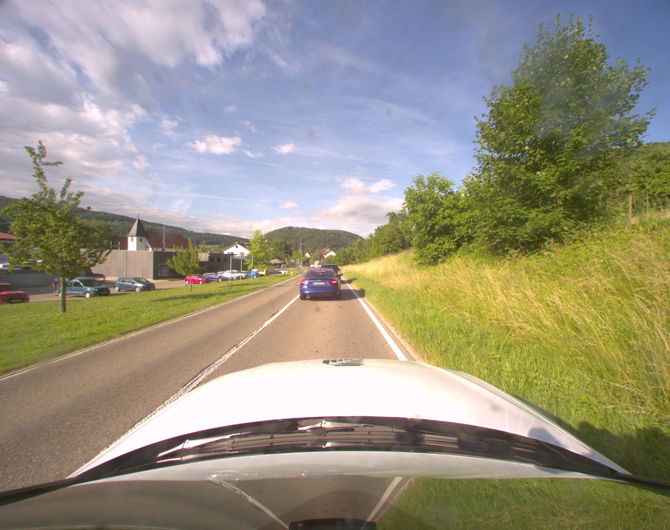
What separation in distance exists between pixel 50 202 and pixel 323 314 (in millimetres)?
12690

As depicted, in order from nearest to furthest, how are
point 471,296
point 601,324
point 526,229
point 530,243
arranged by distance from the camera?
point 601,324
point 471,296
point 526,229
point 530,243

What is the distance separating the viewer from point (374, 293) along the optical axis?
11533 millimetres

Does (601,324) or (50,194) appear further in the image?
(50,194)

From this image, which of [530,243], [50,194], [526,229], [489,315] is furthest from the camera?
[50,194]

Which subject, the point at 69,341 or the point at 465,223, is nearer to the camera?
the point at 69,341

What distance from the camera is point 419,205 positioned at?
1480 centimetres

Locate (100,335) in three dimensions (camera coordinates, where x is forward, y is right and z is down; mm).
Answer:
(5751, -5498, 1623)

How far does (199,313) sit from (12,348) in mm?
3801

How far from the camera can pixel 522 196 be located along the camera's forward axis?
8875mm

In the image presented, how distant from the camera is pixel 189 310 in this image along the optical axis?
9.03 meters

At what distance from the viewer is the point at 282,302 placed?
417 inches

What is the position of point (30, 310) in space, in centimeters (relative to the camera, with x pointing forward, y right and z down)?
(1278, -1577, 237)

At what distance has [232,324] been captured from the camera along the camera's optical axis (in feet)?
21.7

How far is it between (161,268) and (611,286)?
5535cm

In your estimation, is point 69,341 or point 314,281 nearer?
point 69,341

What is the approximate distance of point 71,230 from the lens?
11095 millimetres

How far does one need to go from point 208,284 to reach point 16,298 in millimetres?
16885

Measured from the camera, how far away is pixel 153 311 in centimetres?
1017

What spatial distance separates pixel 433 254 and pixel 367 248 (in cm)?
2983

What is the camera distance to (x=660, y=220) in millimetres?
6374

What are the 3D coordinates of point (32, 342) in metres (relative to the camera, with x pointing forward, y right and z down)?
(6.00, -7.35, 1.85)

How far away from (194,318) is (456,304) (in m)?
7.75
